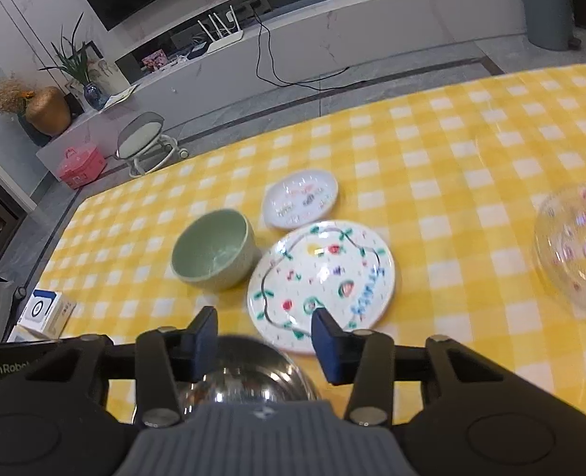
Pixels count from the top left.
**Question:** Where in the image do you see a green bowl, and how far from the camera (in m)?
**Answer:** (215, 251), 0.40 m

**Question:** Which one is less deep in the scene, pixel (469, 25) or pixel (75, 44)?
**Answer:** pixel (469, 25)

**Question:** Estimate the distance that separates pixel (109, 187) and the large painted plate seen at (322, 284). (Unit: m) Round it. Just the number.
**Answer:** 1.70

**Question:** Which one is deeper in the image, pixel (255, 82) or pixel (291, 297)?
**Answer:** pixel (255, 82)

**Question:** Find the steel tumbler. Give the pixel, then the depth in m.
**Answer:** Not in the image.

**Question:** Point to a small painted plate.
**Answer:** (301, 199)

